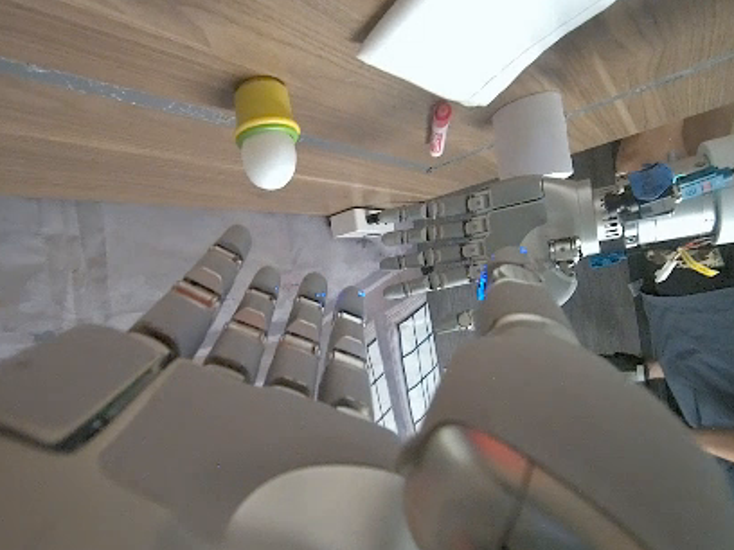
Q1. Range to the surface at column 175, row 193, in cm?
A1. From where the picture was taken, the surface at column 175, row 193 is about 51.0 cm away.

Q2. Of the two, the surface at column 157, row 207 and the surface at column 682, row 173, which is closest to the camera?
A2. When the surface at column 157, row 207 and the surface at column 682, row 173 are compared by distance to the camera, the closer is the surface at column 682, row 173.

Q3. Depth check: which is nearer the camera, the surface at column 671, row 81 or the surface at column 628, row 218?
A3. The nearer to the camera, of the surface at column 671, row 81 and the surface at column 628, row 218, is the surface at column 628, row 218.

Q4. Can you tell if the surface at column 411, row 187 is closer to the camera than the surface at column 348, row 238? Yes or no?
A4. yes

